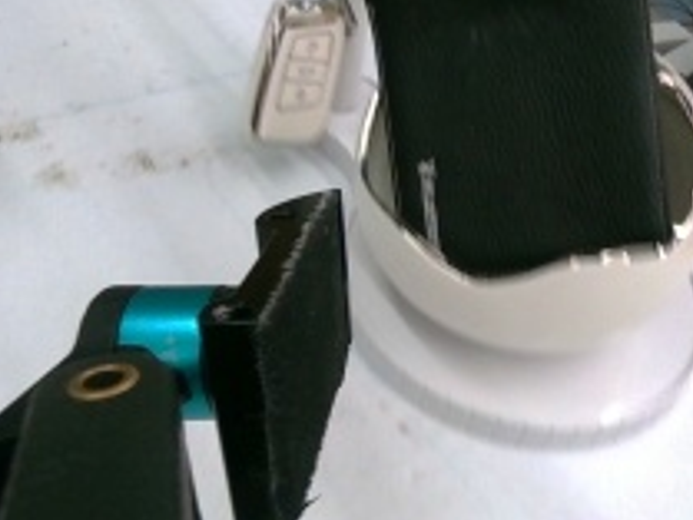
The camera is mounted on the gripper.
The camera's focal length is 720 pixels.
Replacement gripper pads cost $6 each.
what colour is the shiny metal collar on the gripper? teal blue
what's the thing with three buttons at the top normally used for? locking and unlocking a car
Estimate how far from the lens the black leather wallet at (x=525, y=94) is. [inches] 9 inches.
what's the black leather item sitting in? a white bowl
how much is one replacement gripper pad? $6
